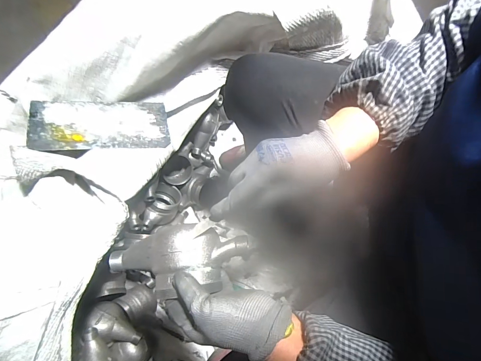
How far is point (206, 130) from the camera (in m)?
0.727
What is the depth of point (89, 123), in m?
0.549
